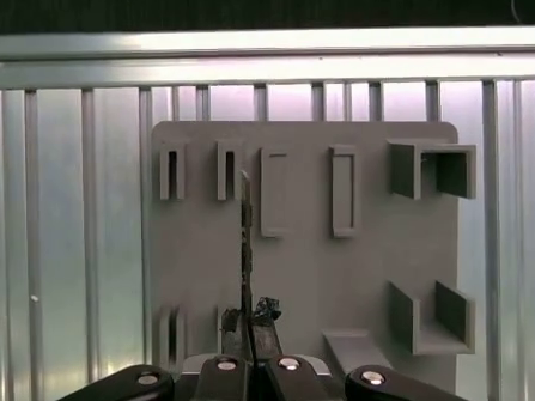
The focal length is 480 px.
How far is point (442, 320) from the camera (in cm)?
30.9
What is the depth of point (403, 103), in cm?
32.5
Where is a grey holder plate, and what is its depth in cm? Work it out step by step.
Position in the image: (354, 199)
Opposite edges: (150, 254), (456, 256)
Size in the image = sqrt((456 - 150)^2 + (256 - 254)^2) = 306 px
Physical size: about 20.8 cm
Depth = focal length * physical size / size in the image = 480 * 20.8 / 306 = 32.6 cm
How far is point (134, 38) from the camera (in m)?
0.324
